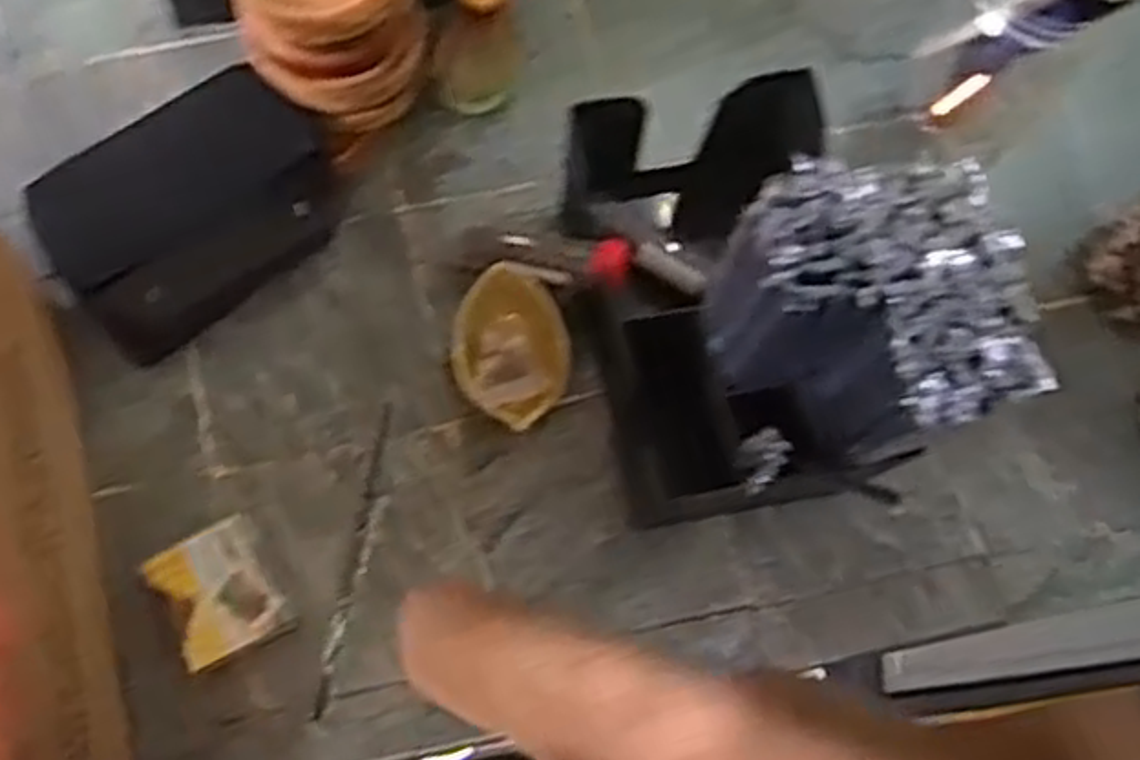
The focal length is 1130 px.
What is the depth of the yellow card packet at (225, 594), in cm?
65.7
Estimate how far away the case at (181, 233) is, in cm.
69.1
